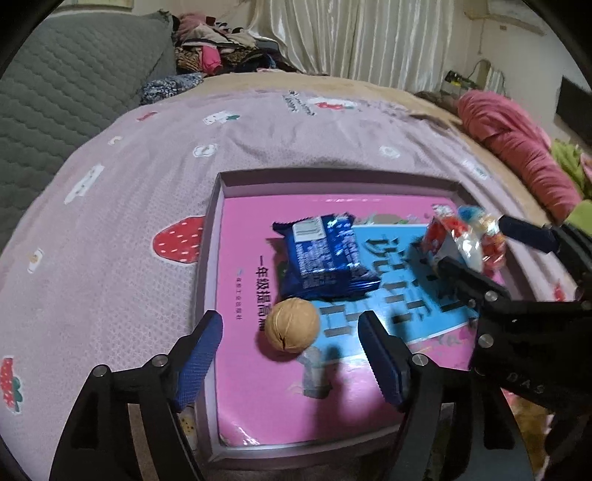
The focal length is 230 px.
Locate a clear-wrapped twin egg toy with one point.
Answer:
(461,237)

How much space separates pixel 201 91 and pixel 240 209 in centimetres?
81.4

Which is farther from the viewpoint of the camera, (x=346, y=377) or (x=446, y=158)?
(x=446, y=158)

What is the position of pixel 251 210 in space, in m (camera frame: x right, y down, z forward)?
(-0.038, -0.040, 0.210)

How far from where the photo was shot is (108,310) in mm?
132

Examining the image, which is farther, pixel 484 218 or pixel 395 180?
pixel 395 180

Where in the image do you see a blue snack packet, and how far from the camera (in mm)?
(322, 255), 154 mm

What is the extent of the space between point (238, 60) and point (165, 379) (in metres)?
1.722

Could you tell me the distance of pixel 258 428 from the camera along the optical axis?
4.05 inches

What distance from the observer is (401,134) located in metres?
0.366

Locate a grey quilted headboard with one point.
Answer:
[66, 81]

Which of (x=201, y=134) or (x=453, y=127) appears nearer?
(x=201, y=134)

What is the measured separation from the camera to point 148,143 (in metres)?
0.299

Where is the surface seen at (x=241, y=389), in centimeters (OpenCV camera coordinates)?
(-3.0, 8.1, 11.7)

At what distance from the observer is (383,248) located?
0.630 ft

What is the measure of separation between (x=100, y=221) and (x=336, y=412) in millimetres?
286

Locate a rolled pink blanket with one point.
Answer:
(517, 148)

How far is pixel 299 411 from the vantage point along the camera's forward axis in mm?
112

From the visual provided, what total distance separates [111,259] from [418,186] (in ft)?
1.117

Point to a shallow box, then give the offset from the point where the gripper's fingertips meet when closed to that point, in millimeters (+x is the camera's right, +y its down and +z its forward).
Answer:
(332,181), offset (43, -109, 98)

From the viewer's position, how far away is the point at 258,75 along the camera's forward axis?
3.042 ft

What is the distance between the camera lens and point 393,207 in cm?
22.9

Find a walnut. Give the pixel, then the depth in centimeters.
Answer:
[292, 326], 12.1 centimeters
